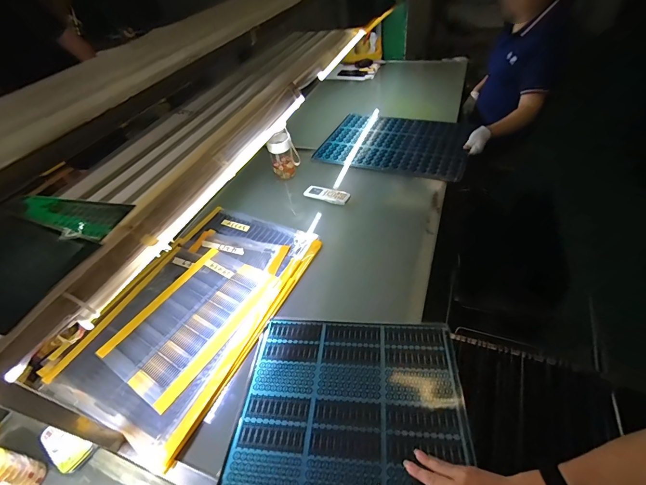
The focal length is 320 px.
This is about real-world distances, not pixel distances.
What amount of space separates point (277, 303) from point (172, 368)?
0.269 m

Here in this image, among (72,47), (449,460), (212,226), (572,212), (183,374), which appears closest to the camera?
(449,460)

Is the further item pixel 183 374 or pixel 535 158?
pixel 535 158

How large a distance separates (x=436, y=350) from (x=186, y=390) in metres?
0.528

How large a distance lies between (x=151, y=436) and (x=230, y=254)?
47.2 cm

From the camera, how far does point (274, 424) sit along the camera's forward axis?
0.594 metres

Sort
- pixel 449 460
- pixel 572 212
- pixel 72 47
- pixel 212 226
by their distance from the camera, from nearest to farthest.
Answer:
pixel 449 460
pixel 212 226
pixel 72 47
pixel 572 212

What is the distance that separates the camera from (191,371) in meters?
0.694

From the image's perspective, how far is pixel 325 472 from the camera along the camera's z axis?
52.6cm

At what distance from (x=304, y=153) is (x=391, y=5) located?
0.929 metres

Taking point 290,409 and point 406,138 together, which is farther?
point 406,138

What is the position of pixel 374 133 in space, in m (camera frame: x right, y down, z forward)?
(0.215, -0.461, 1.357)

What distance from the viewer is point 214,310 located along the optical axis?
807 millimetres

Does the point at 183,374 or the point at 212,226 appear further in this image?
the point at 212,226

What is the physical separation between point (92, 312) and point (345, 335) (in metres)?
0.478

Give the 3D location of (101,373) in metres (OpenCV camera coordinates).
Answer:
(-0.492, 0.292, 0.716)

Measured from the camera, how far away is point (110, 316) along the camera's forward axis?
0.823 metres

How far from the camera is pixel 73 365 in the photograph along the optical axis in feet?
2.410

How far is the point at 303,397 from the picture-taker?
628mm

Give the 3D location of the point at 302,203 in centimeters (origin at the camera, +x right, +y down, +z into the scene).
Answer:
(-8.1, -15.6, 128.8)

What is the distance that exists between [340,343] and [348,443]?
0.201 m

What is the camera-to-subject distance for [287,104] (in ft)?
3.230

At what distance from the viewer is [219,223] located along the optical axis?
1050mm
